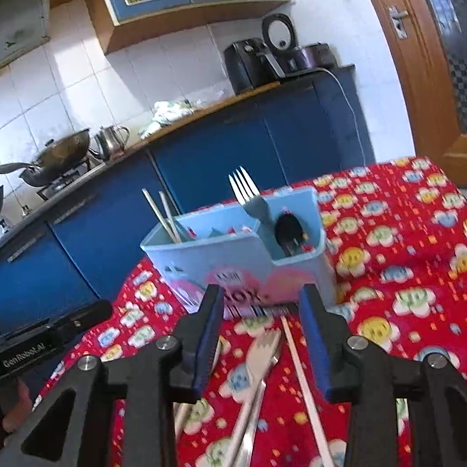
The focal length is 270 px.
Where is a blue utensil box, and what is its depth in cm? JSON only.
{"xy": [257, 278], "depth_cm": 25.2}
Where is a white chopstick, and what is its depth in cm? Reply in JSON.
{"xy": [319, 434], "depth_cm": 14.1}
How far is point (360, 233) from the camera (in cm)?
33.3
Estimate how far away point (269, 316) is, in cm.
27.9
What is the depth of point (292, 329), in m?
0.246
